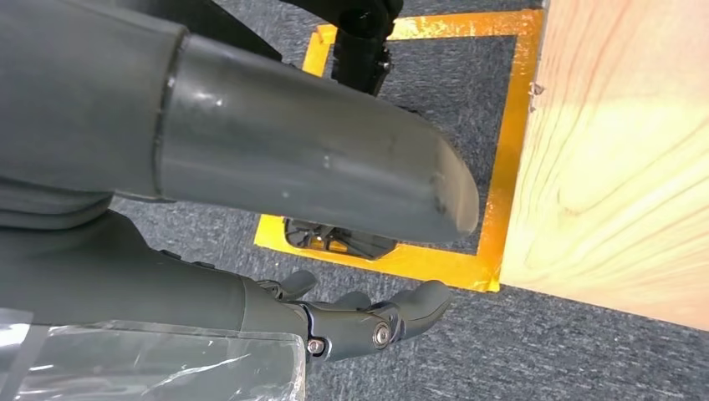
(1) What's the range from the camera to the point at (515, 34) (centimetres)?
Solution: 72.9
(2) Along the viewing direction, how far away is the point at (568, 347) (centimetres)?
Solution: 55.2
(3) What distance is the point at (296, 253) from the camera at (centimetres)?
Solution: 77.0
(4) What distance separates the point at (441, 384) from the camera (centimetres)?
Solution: 60.1
